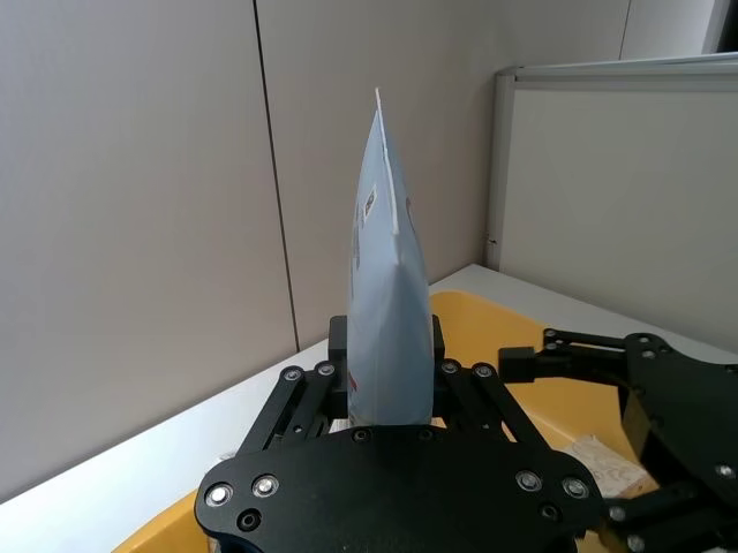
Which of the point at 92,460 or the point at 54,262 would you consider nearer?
the point at 54,262

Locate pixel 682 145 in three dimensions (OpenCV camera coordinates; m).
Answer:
(0.435, -0.183, 0.621)

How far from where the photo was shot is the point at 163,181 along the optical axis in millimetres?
459

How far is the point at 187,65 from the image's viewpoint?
1.438ft

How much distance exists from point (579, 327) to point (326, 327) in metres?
0.40

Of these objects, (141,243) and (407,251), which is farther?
(141,243)

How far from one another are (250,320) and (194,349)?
0.08 m

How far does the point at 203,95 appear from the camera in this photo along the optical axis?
0.46m

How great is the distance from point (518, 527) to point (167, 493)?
0.46 metres

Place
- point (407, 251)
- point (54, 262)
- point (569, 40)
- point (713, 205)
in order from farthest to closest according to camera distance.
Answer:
point (569, 40)
point (713, 205)
point (54, 262)
point (407, 251)

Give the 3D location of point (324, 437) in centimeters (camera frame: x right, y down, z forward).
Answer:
(-1.2, 4.3, 12.3)

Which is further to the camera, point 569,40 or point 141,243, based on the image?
point 569,40

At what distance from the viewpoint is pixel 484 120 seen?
814 millimetres

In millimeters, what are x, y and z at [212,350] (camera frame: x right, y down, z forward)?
(-197, 93, 577)

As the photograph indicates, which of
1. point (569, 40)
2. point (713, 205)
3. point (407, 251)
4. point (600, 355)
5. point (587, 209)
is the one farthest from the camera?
point (569, 40)

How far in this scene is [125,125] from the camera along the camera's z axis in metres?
0.42

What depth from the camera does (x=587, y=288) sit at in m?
0.80

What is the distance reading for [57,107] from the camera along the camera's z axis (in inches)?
14.81

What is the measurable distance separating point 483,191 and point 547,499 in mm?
843

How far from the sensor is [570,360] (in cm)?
21.3

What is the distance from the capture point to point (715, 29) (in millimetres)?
1305

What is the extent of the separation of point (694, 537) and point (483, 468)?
8.6cm

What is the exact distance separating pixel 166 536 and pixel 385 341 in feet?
1.05
